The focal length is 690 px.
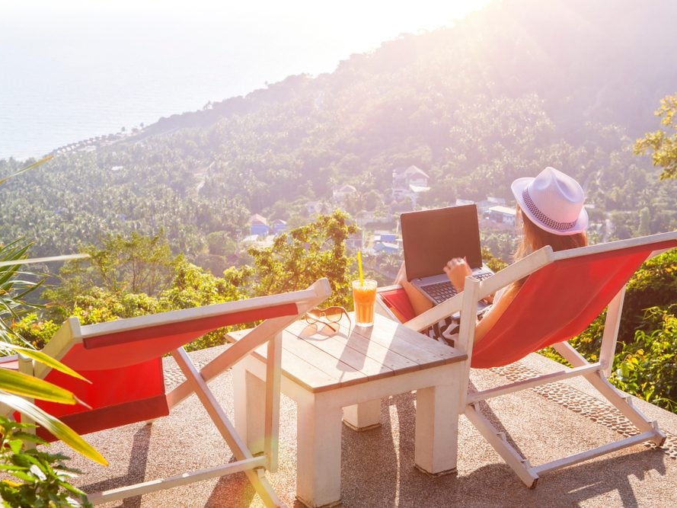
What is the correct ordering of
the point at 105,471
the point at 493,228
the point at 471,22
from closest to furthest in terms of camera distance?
the point at 105,471, the point at 493,228, the point at 471,22

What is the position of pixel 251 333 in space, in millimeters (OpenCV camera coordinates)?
(-253, 233, 2006)

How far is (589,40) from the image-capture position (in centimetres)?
4805

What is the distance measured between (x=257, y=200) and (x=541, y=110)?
19.2 meters

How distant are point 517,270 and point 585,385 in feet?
4.49

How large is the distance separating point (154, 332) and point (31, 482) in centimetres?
50

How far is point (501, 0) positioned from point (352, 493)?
53.8 meters

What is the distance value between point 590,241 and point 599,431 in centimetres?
2575

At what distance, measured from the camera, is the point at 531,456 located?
2624 millimetres

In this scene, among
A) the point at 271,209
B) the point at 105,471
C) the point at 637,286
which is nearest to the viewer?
the point at 105,471

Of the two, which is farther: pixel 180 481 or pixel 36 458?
pixel 180 481

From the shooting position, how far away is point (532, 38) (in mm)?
48334

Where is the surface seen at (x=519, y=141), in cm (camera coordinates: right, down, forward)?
(1007, -627, 3866)

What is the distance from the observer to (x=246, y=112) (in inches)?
1849

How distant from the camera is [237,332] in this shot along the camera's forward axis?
8.80 ft

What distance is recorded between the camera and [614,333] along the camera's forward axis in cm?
274

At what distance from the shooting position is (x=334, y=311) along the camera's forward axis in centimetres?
279

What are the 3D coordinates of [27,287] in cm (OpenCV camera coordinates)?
(-175, 19, 385)

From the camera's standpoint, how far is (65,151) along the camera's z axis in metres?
48.7

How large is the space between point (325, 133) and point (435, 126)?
6513 millimetres

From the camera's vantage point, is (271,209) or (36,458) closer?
(36,458)

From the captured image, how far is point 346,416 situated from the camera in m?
2.84

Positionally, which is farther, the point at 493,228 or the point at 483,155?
the point at 483,155
